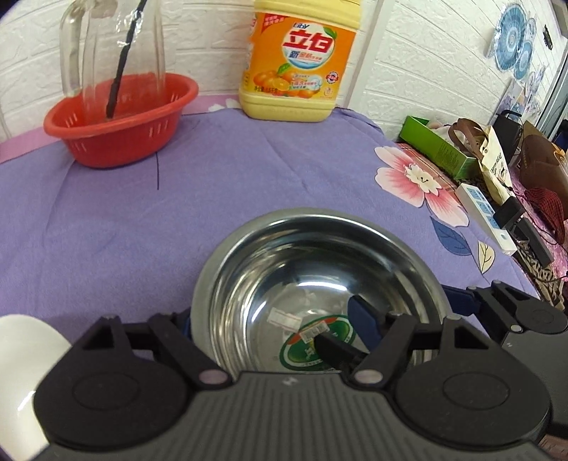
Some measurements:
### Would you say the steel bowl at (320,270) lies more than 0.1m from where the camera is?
yes

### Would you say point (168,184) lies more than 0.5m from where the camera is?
no

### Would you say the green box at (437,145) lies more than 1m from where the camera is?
no

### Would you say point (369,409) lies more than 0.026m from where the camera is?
yes

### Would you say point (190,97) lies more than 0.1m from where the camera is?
yes

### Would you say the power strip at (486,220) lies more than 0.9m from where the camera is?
no

